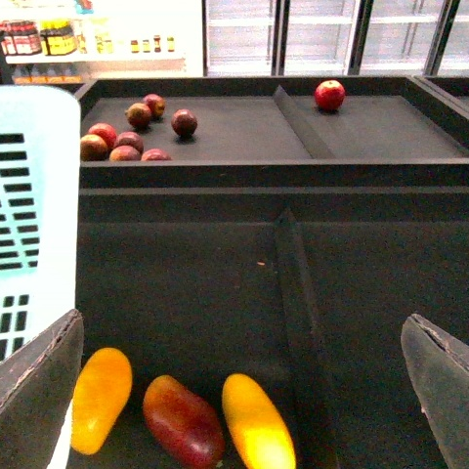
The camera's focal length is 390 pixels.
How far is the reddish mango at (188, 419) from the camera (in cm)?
41.5
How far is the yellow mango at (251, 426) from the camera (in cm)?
43.3
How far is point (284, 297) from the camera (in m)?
0.639
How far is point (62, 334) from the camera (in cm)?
8.6
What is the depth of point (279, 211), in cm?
79.5
